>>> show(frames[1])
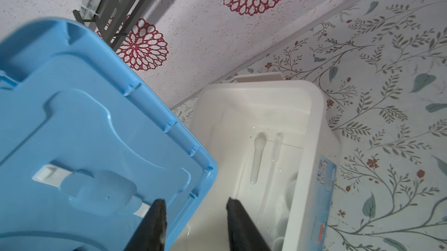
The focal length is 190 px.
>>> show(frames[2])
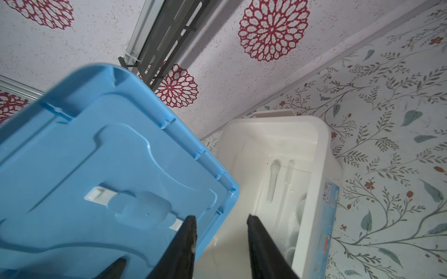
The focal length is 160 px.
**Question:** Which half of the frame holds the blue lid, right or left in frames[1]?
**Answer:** left

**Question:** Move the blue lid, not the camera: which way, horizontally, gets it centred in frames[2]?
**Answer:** right

